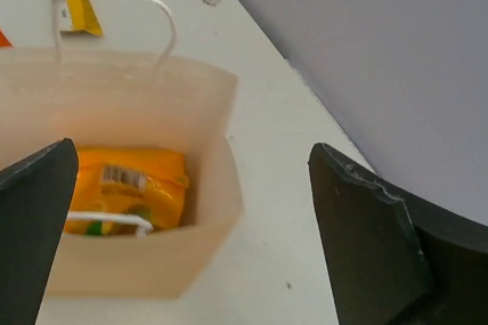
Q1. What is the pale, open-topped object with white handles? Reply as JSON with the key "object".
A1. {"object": "bag"}

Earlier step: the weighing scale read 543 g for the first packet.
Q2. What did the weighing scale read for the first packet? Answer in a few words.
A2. It read 543 g

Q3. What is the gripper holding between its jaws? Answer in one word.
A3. Nothing

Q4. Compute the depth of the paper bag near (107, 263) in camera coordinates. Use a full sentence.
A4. Judging by eye, the paper bag near (107, 263) is 355 mm from the camera.

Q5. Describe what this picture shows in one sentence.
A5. A gripper's two dark jaws are open above a white surface, with a pale open-topped bag that has an orange packet inside and another yellow packet lying beyond it.

